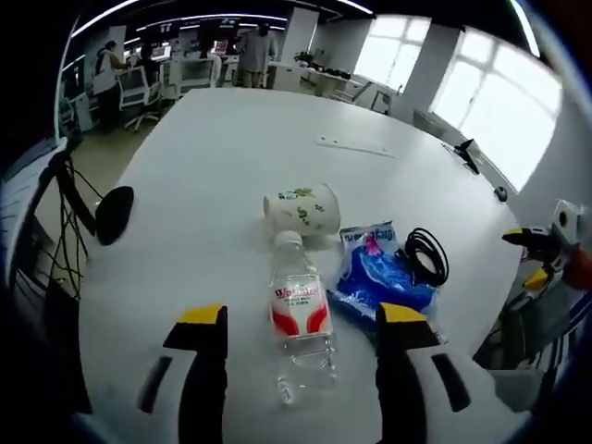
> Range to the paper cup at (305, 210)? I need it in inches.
8.8 inches
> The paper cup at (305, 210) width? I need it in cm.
5.8 centimeters
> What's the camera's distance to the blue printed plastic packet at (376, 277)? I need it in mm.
205 millimeters
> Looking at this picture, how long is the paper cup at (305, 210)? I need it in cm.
8.5 centimeters
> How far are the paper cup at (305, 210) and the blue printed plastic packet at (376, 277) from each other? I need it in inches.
4.4 inches
